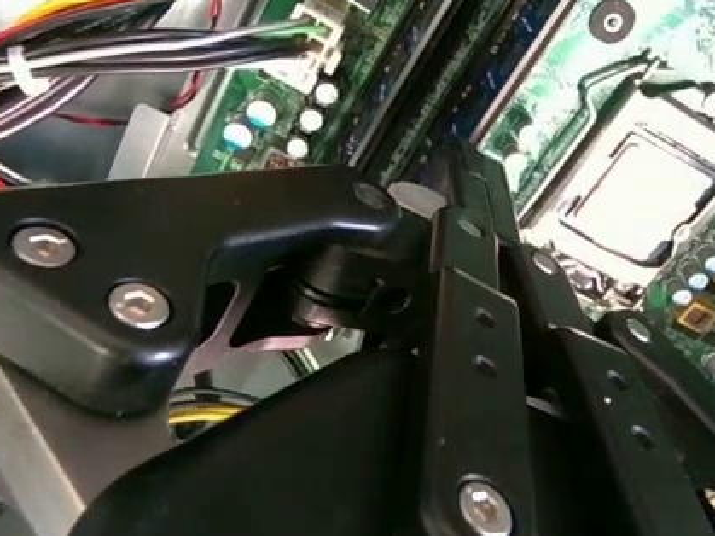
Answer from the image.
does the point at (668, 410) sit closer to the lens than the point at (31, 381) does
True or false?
false

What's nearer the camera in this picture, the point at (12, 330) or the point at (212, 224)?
the point at (12, 330)

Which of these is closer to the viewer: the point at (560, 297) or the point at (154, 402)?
the point at (154, 402)

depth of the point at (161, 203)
9.3 cm

